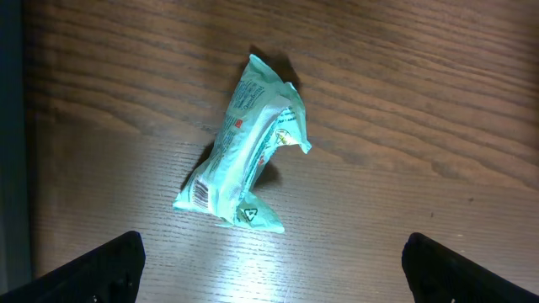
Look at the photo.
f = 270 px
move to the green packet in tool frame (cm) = left by 0.4, then up by 1.7, then forward by 8.9
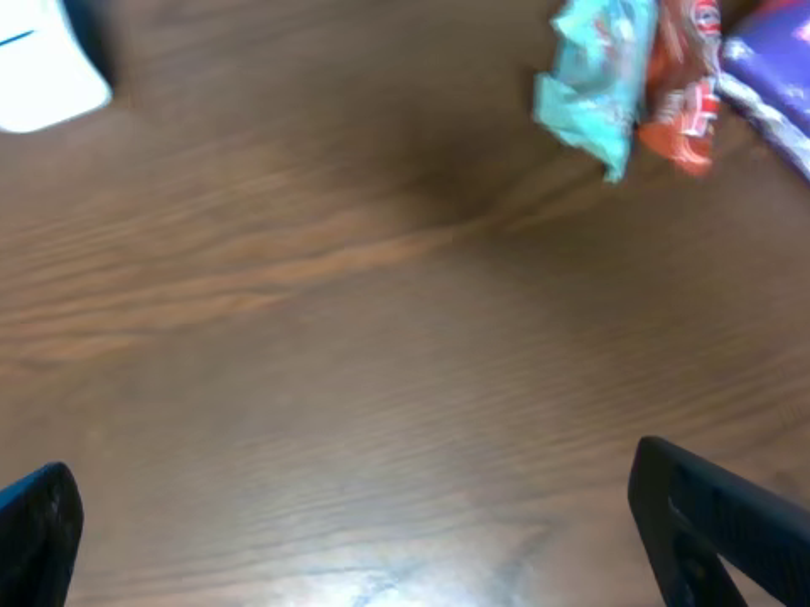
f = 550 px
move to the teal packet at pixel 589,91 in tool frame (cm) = right by 14.4, then up by 5.1, then forward by 26.9
